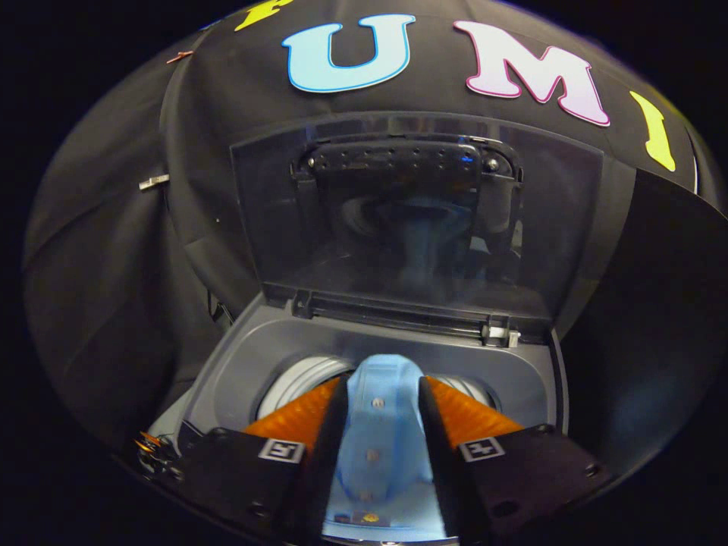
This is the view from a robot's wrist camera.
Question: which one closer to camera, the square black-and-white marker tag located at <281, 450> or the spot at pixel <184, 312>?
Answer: The square black-and-white marker tag located at <281, 450>, by the look of it.

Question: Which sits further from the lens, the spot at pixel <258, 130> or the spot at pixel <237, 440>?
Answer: My answer is the spot at pixel <258, 130>.

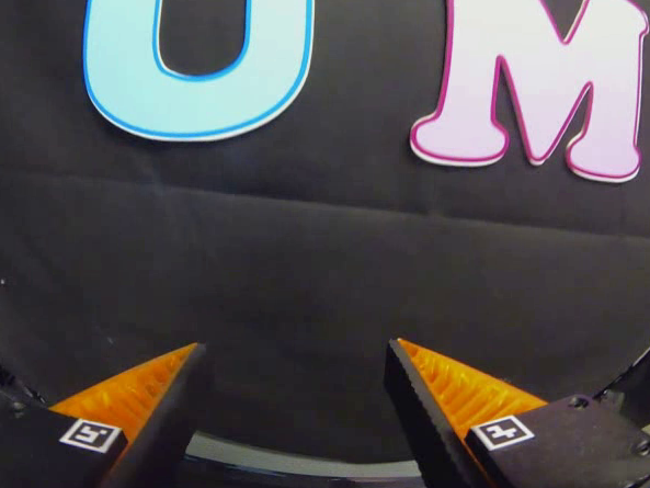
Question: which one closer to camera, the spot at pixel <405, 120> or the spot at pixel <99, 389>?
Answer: The spot at pixel <99, 389>, by the look of it.

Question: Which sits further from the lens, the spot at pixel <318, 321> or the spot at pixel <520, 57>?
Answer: My answer is the spot at pixel <318, 321>.

